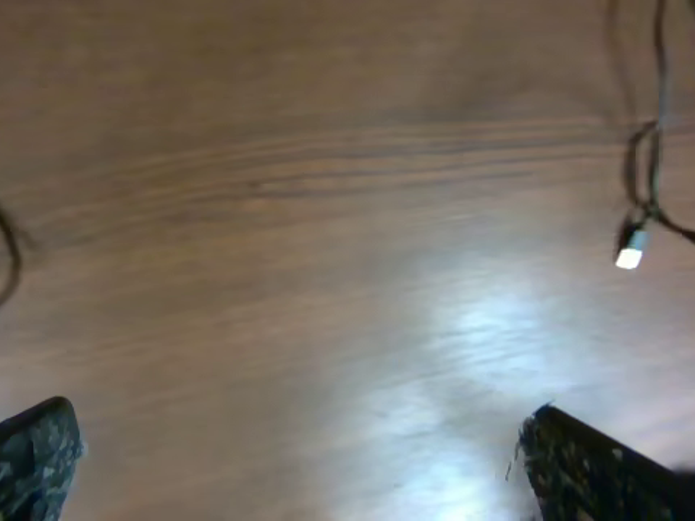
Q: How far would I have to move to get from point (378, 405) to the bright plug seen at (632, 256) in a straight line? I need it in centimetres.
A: 24
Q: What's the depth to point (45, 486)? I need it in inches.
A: 3
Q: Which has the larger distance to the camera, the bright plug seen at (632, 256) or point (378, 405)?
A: bright plug seen at (632, 256)
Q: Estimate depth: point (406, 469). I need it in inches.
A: 14
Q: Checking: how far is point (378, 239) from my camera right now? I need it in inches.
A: 12
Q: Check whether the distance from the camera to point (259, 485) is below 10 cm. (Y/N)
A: N
